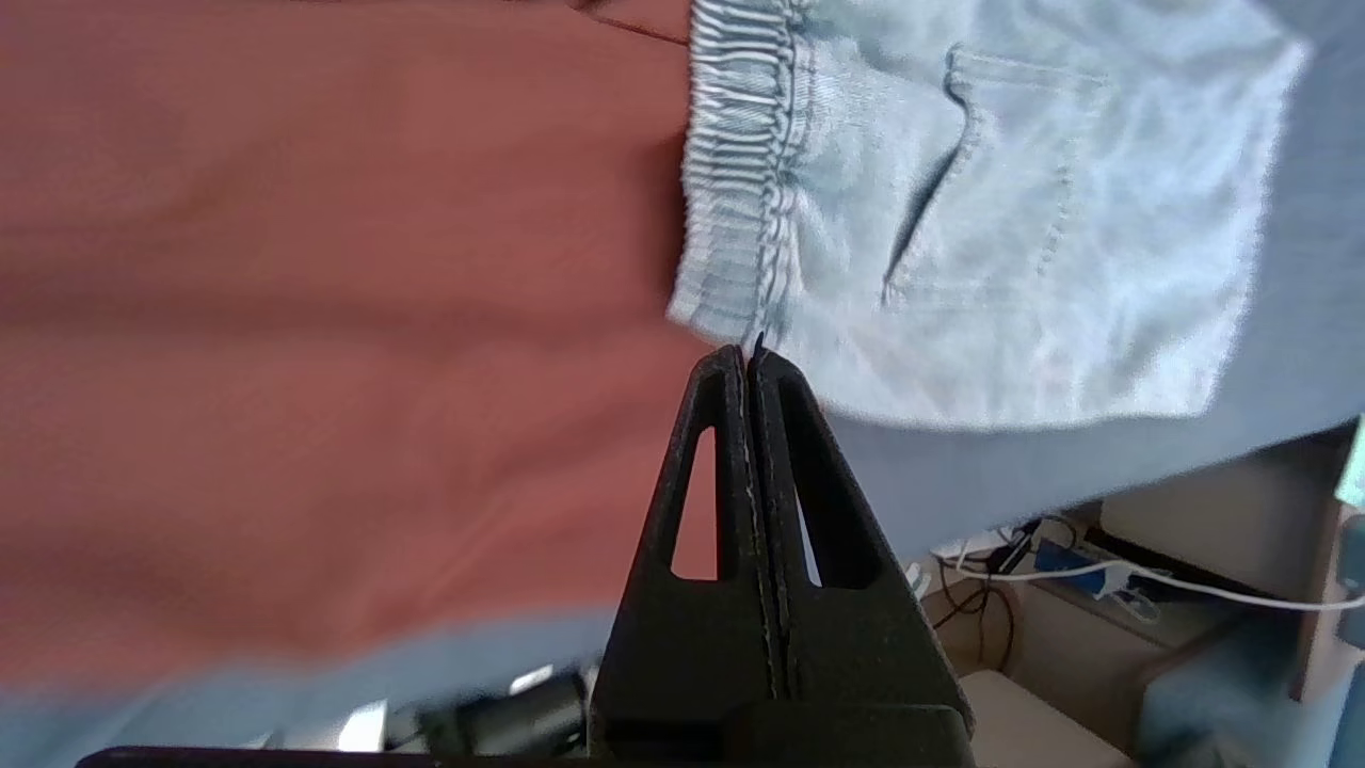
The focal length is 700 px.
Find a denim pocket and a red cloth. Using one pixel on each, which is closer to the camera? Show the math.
Denim pocket: at (1007, 201), depth ≈ 37.3 cm
Red cloth: at (348, 361), depth ≈ 25.4 cm
Compare the depths: 25.4 < 37.3
Closer to the camera: red cloth
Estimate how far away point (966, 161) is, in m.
0.349
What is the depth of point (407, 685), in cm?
31.6
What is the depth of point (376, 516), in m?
0.274
